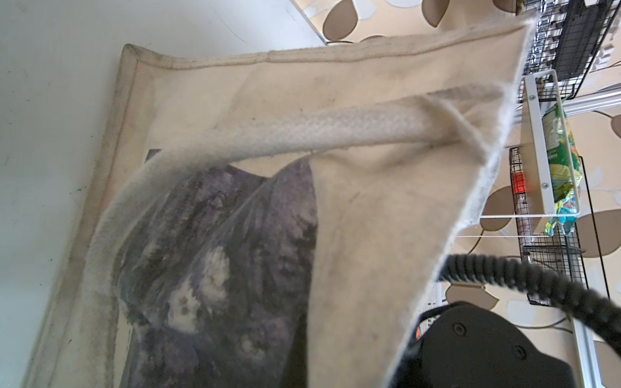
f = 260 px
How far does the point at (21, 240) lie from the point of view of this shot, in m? 0.189
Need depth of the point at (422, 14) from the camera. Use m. 0.499
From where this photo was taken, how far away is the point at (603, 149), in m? 0.643
